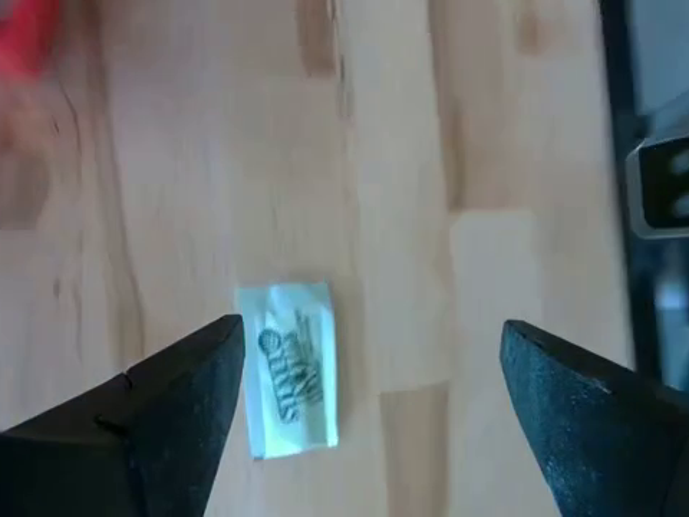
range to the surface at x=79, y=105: 156 mm
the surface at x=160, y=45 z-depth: 166 mm
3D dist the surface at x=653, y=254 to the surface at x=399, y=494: 180 mm
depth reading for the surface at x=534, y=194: 220 mm
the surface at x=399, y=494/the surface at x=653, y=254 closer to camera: the surface at x=399, y=494
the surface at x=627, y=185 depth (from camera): 231 mm
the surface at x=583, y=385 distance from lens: 77 mm
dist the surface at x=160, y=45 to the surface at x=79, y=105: 36 mm
